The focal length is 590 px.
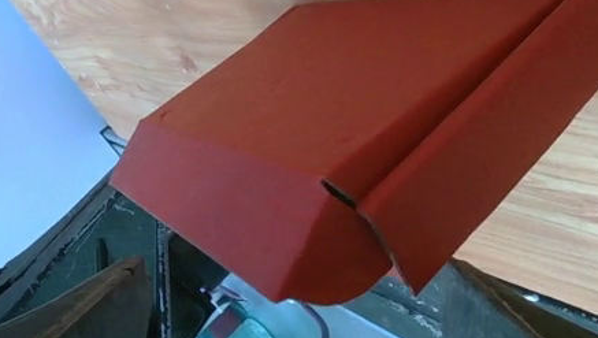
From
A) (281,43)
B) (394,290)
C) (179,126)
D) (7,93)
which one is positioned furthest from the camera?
(7,93)

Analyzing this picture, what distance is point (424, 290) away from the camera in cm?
33.4

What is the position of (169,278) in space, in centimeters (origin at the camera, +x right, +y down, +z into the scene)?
(-5.3, 4.5, 23.8)

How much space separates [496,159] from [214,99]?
0.091 meters

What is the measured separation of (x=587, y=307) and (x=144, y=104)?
0.388 m

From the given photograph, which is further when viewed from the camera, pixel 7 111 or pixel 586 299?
pixel 7 111

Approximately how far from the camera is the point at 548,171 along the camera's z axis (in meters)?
0.197

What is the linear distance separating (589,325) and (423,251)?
164mm

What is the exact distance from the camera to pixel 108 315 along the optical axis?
0.123 meters

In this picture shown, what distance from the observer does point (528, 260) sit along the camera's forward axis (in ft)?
0.796

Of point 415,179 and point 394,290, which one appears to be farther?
point 394,290

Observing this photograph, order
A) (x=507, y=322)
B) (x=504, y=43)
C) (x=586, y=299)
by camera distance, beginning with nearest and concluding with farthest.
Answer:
(x=507, y=322) < (x=504, y=43) < (x=586, y=299)

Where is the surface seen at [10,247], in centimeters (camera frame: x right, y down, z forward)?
(-35.0, 9.5, 70.1)

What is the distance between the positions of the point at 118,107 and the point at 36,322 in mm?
518

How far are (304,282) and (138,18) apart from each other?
1.004ft

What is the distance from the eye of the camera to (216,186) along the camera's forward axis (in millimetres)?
142

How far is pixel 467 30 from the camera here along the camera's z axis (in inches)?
5.58

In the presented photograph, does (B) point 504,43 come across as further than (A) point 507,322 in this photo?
Yes

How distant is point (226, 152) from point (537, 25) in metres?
0.077

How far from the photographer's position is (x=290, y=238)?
4.41 inches

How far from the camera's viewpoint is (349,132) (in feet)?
0.403

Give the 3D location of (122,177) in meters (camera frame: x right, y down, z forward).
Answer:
(-0.059, 0.003, 0.197)

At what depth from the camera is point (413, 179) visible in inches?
4.43
